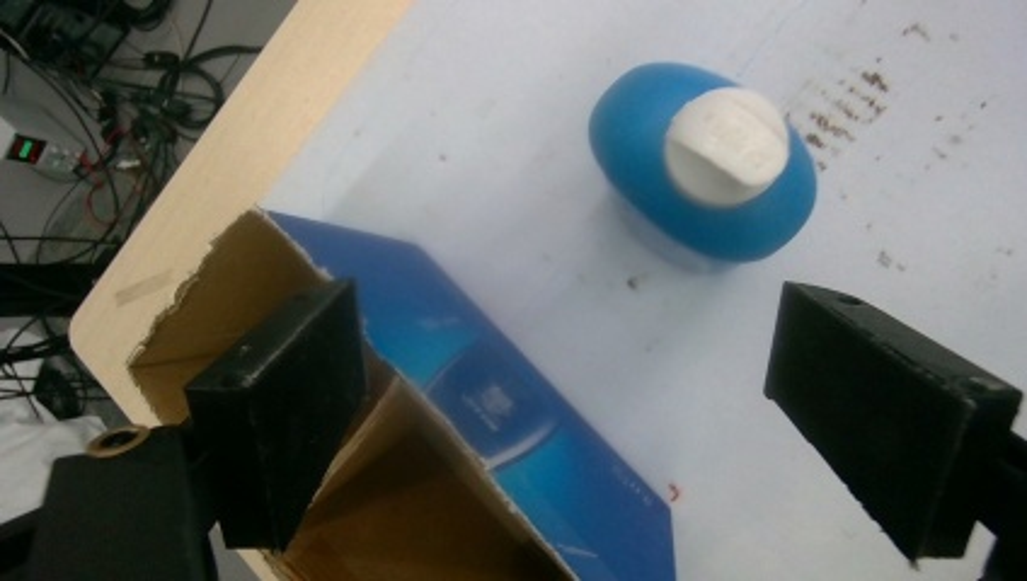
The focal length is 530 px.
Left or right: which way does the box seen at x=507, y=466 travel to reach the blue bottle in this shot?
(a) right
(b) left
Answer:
a
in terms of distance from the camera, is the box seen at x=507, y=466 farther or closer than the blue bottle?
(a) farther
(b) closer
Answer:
a
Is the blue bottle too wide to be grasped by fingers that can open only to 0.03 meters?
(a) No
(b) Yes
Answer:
b
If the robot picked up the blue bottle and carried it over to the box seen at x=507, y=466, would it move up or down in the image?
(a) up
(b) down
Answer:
b
